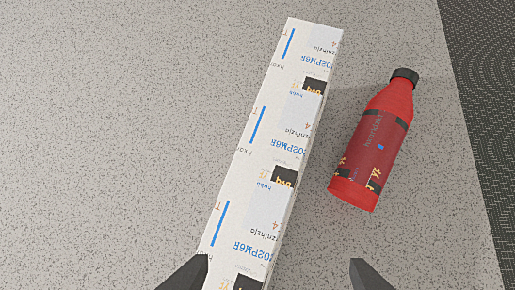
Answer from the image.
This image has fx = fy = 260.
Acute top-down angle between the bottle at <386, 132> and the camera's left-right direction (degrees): 60°
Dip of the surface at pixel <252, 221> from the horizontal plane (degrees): 0°
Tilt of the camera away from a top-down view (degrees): 17°
